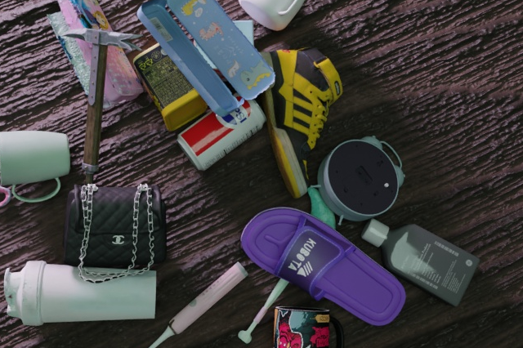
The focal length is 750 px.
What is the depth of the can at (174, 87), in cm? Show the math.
Edge pixels: (147, 48), (191, 121)
True size parallel to the image plane ≈ 13.2 cm
Size in pixels = √((191 − 147)² + (121 − 48)²) = 85 px
Depth = focal length × true size / size in pixels = 750 × 13.2 / 85 = 116.5 cm
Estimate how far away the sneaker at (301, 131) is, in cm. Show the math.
Edge pixels: (298, 49), (298, 198)
True size parallel to the image plane ≈ 23.4 cm
Size in pixels = 198 − 49 = 149 px
Depth = focal length × true size / size in pixels = 750 × 23.4 / 149 = 117.8 cm
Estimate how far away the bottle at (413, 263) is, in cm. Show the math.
Edge pixels: (364, 227), (469, 284)
True size parallel to the image plane ≈ 18.5 cm
Size in pixels = √((469 − 364)² + (284 − 227)²) = 119 px
Depth = focal length × true size / size in pixels = 750 × 18.5 / 119 = 116.6 cm
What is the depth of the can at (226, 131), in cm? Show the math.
Edge pixels: (187, 155), (257, 103)
True size parallel to the image plane ≈ 13.8 cm
Size in pixels = √((257 − 187)² + (155 − 103)²) = 87 px
Depth = focal length × true size / size in pixels = 750 × 13.8 / 87 = 119.0 cm
